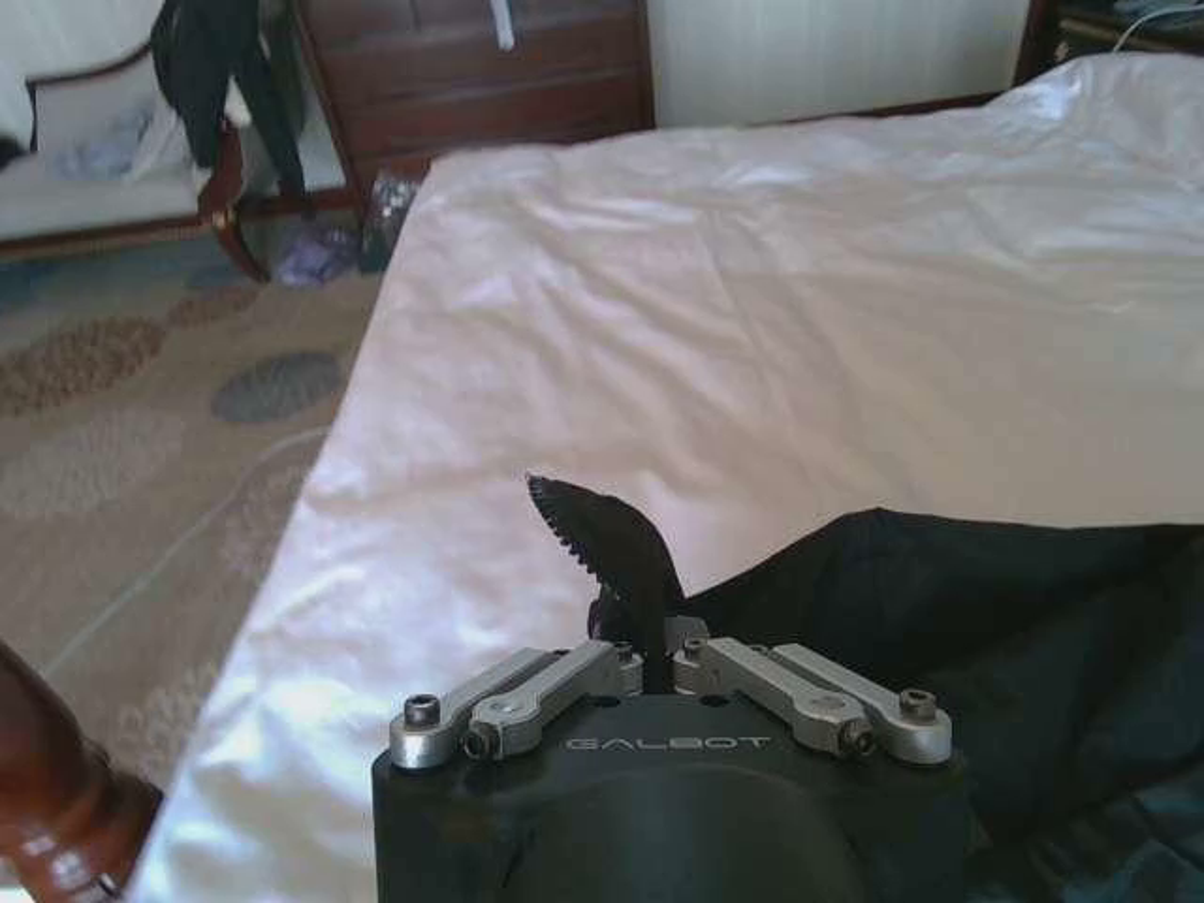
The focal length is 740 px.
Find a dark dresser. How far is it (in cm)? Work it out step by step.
Location: (416, 79)
Opposite edges: (323, 99), (647, 72)
Size in the image = sqrt((647 - 323)^2 + (99 - 72)^2) = 325 px
True size: about 113.3 cm
Depth = focal length * true size / size in the image = 740 * 113.3 / 325 = 258.0 cm
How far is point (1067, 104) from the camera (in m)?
1.274
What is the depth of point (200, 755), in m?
0.454
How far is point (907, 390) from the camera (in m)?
0.650
